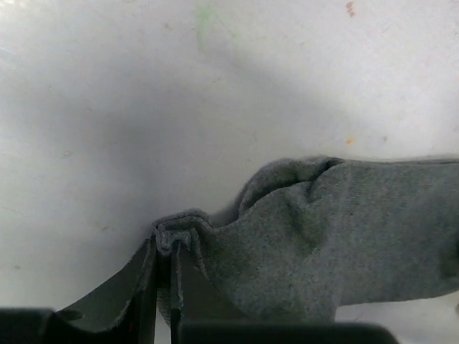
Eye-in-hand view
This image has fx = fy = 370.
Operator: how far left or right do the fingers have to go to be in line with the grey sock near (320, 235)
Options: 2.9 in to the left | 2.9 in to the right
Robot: 2.9 in to the right
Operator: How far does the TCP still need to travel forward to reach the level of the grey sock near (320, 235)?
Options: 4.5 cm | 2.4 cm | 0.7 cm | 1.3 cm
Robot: 2.4 cm
